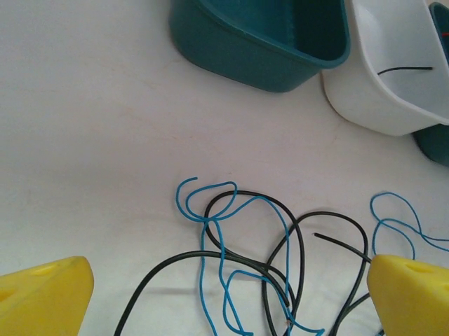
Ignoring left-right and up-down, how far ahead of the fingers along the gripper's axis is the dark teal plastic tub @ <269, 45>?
Roughly 152 millimetres.
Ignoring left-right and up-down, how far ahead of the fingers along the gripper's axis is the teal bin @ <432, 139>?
Roughly 259 millimetres.
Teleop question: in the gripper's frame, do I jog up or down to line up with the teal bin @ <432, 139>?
To aim directly at the teal bin @ <432, 139>, the end effector must shift, in its own frame, down.
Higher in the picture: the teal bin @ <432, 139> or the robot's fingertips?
In the picture, the teal bin @ <432, 139> appears higher than the robot's fingertips.
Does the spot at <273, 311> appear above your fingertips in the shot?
No.
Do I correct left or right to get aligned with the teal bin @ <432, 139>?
For the teal bin @ <432, 139>, it's right.
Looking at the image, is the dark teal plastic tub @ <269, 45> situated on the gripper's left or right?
Confirmed: right.
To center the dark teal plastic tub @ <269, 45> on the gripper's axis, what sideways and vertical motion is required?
It's 30 millimetres to the right and 66 millimetres up in the gripper's frame.
